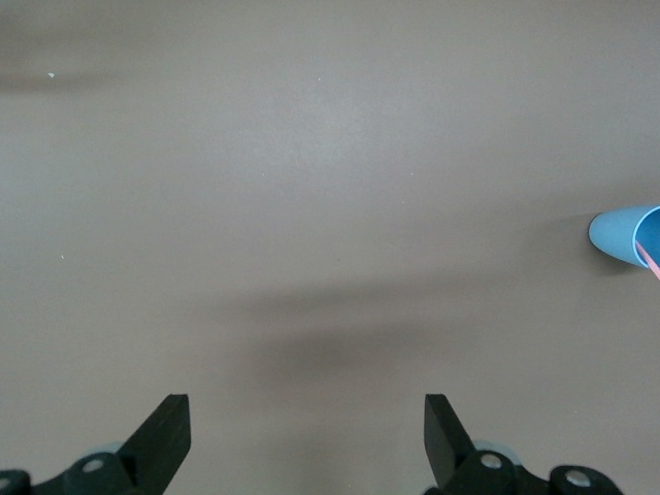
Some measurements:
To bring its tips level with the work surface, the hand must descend 409 millimetres.
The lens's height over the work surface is 562 millimetres.
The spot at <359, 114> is 0 millimetres above the work surface.
